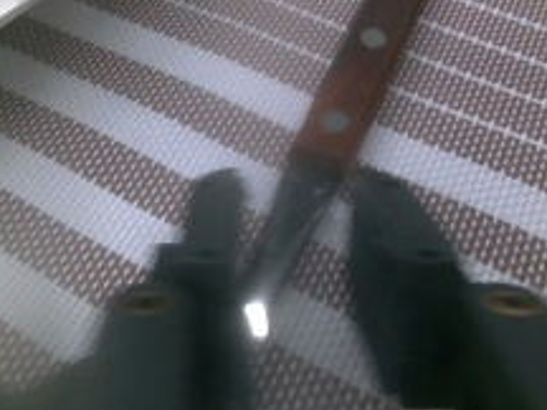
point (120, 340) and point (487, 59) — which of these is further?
point (487, 59)

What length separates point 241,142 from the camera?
12.5cm

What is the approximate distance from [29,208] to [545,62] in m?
0.128

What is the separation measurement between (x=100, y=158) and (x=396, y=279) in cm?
7.6

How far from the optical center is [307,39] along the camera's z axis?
14.1 centimetres

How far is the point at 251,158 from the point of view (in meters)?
0.124

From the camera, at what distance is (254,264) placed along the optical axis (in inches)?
4.00

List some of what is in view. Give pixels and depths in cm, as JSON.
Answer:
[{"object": "knife", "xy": [348, 87], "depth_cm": 12.7}]

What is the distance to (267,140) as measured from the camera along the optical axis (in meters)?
0.126

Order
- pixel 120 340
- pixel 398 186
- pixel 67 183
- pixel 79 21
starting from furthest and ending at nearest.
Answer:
pixel 79 21 → pixel 67 183 → pixel 398 186 → pixel 120 340

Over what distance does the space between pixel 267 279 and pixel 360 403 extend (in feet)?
0.091

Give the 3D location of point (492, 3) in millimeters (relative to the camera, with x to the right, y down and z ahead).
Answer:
(59, -54, 149)

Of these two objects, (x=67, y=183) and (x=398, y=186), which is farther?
(x=67, y=183)

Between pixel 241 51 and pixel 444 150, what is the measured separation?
0.182ft

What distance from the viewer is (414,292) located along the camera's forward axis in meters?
0.075

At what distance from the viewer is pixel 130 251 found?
112 mm

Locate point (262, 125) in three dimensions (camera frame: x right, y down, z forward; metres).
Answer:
(-0.003, -0.019, 0.128)

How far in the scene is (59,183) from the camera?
11.9 cm
